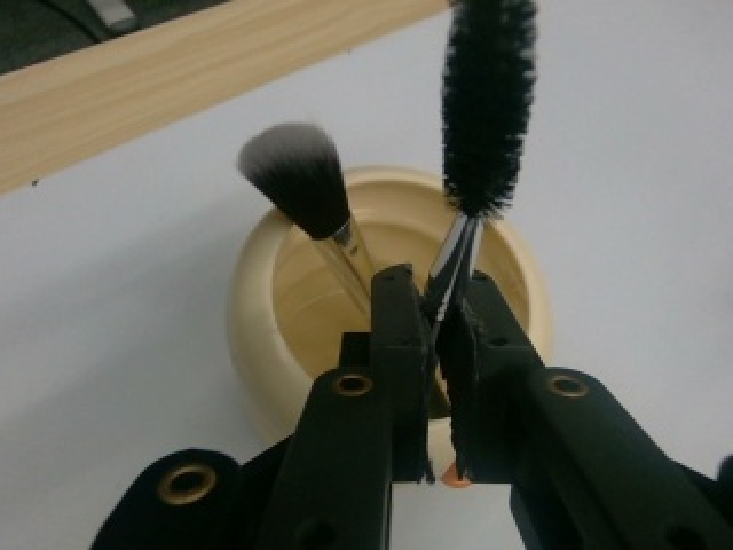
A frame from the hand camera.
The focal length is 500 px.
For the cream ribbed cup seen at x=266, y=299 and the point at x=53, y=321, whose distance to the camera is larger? The point at x=53, y=321.
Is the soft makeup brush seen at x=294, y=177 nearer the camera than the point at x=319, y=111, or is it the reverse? The soft makeup brush seen at x=294, y=177.
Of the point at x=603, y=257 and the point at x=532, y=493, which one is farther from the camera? The point at x=603, y=257.
